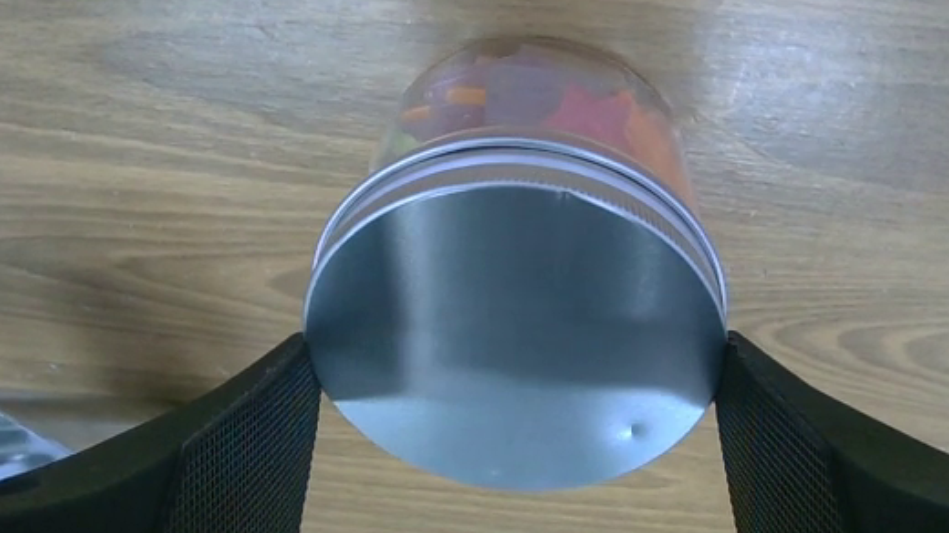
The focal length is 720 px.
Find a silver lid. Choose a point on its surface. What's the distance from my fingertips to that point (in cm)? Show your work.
Where the fingertips would meet: pixel (519, 349), depth ≈ 14.9 cm
Silver lid: pixel (517, 300), depth ≈ 12.9 cm
Forward = object depth − fingertip depth = 12.9 − 14.9 = -2.0 cm
Right of the fingertips ≈ 0.0 cm
Down from the fingertips ≈ -1.1 cm
Distance = √(forward² + right² + down²) = √((-2.0)² + 0.0² + (-1.1)²) = 2.3 cm
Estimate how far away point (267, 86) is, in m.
0.178
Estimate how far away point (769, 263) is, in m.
0.206
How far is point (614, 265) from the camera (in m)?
0.125
